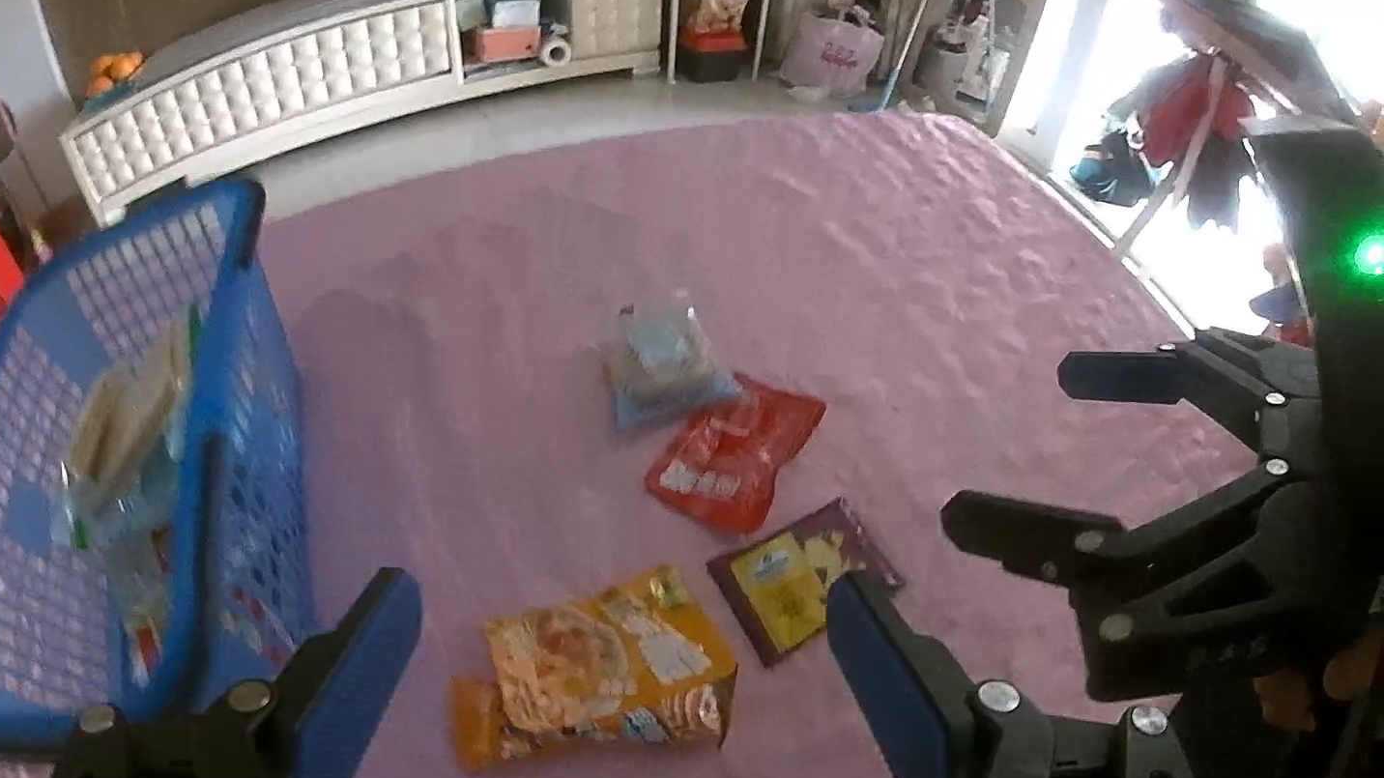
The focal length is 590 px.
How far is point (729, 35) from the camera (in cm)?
146.4
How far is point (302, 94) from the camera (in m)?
1.186
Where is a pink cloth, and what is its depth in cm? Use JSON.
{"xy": [881, 267], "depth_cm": 38.1}
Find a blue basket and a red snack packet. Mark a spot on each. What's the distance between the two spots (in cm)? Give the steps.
Blue basket: pixel (178, 249), depth ≈ 24.0 cm
Red snack packet: pixel (715, 472), depth ≈ 27.9 cm
Difference in the image plane ≈ 30.1 cm
Depth difference = 27.9 - 24.0 = 3.9 cm
Distance = √(difference in the image plane² + depth difference²) = √(30.1² + 3.9²) = 30.4 cm
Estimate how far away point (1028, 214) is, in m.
0.447
